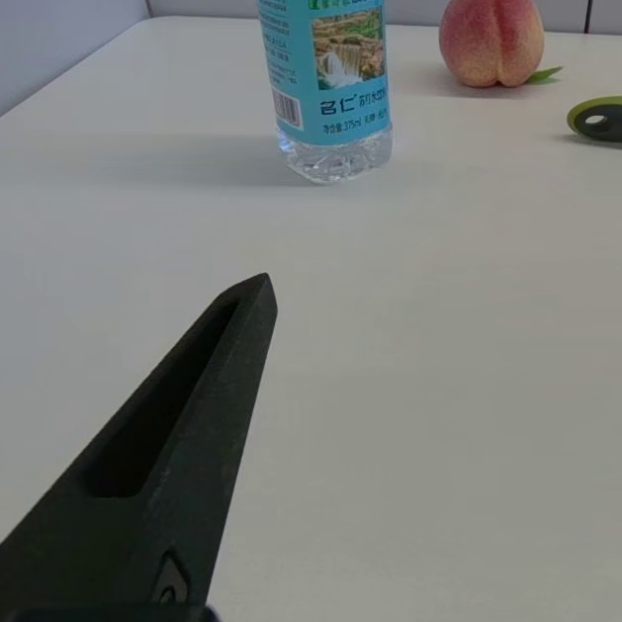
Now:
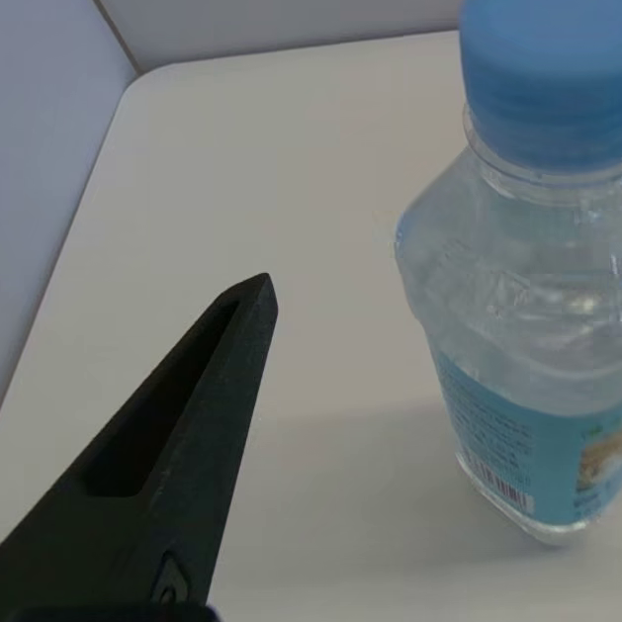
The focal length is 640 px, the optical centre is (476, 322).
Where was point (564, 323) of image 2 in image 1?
out of view
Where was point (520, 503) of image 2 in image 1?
[296, 120]
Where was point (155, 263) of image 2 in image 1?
[127, 80]
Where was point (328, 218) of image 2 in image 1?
[246, 75]
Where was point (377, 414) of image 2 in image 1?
[239, 138]
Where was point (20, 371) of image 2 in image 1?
[21, 106]
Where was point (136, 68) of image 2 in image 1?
[150, 13]
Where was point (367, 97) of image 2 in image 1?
hidden
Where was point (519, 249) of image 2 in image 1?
out of view
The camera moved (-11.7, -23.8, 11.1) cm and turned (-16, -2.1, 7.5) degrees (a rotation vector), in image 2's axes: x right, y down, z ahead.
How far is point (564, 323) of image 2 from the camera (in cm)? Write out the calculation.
Same point in image 1: out of view, so can't triangulate
Estimated depth ≈ 11.8 cm
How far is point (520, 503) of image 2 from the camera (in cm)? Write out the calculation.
Same point in image 1: (296, 120)
Lens distortion: small
Without the rotation = (296, 120) rotated by (16, 2.1, -7.5) degrees = (258, -69)
Parallax in y = -69 − 503 = -572 px
Pixels from centre = -69 − 322 = -391 px
Depth = (focal length × move down − pixels from centre × move ahead) ÷ parallax = (640 × (-23.8) − (-391) × 11.1) ÷ (-572) = (-15232 − (-4340.1)) ÷ (-572) = -10891.9 ÷ (-572) = 19.0 cm
